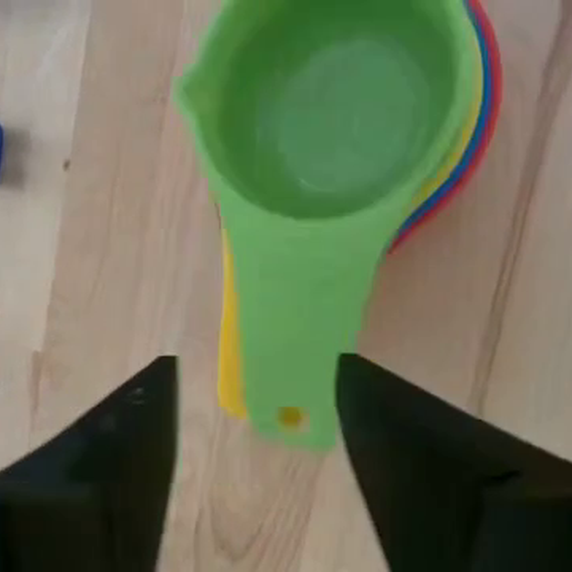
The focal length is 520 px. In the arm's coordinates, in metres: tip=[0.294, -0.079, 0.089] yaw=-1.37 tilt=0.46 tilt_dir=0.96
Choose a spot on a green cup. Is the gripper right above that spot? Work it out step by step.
Green cup: pixel (336, 118)
Going straight down, the gripper lands at: (295, 353)
Error right in the image ≈ 0.011 m
Error up in the image ≈ 0.068 m
Image right, in the arm's axes = (cos(yaw), sin(yaw)) = (cos(-1.37), sin(-1.37)) = (0.199, -0.980)
Image up, in the arm's axes = (-sin(yaw), cos(yaw)) = (0.980, 0.199)
Move = error right × image right + error up × image up = 0.011 × (0.199, -0.980) + 0.068 × (0.980, 0.199) = (0.069, 0.003) m
New position = tip + move = (0.294, -0.079) + (0.069, 0.003) = (0.363, -0.076) m
Distance to move = √(0.069² + 0.003²) = 0.069 m
Lined up (within 0.02 m)? 0.069 ≥ 0.02, so no
